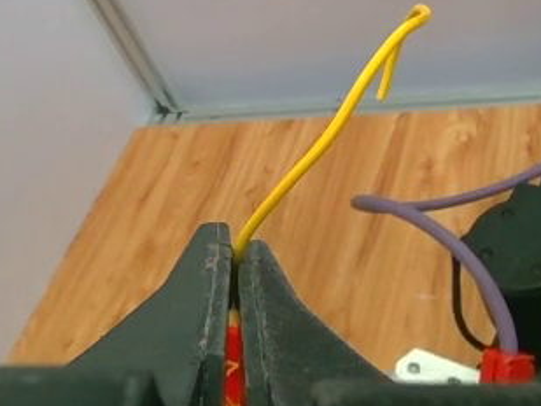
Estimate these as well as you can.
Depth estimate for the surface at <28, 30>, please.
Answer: 101.5 cm
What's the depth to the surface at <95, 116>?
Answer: 114.4 cm
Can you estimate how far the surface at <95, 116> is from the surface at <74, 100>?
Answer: 5.2 cm
